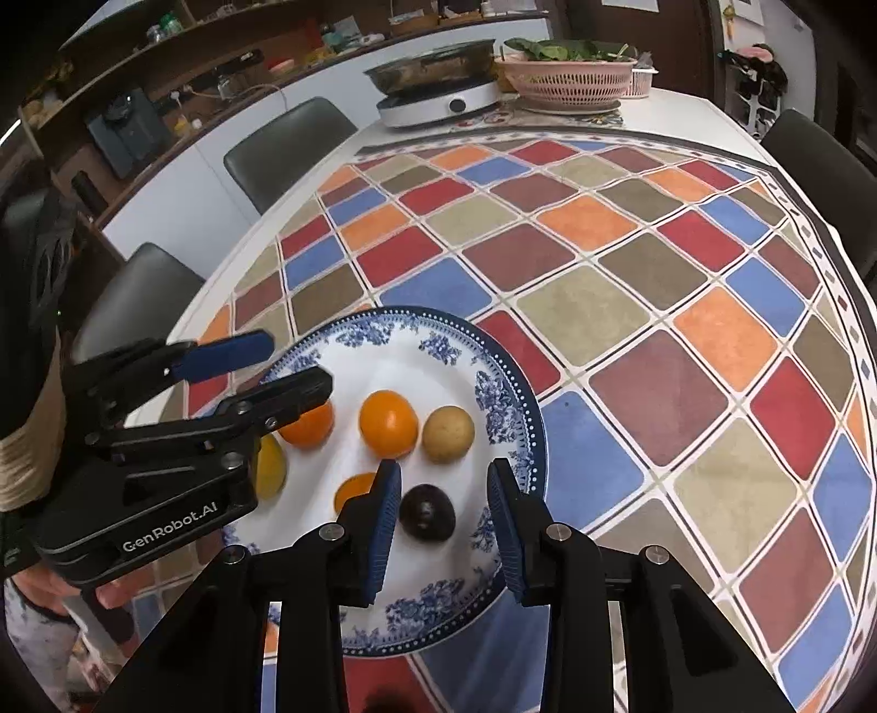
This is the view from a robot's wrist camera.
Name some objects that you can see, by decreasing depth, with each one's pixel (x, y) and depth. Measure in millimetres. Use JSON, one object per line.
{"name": "dark gray chair", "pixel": [265, 164], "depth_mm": 590}
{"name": "white portable stove", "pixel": [444, 101], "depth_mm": 429}
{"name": "blue and white plate", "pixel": [434, 359], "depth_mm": 206}
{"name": "yellow fruit", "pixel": [271, 467], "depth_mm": 176}
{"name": "orange round fruit", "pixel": [388, 423], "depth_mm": 173}
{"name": "tan round fruit", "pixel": [448, 433], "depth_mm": 161}
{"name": "orange round fruit", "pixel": [360, 484], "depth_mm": 155}
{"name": "dark purple round fruit", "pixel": [426, 513], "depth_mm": 142}

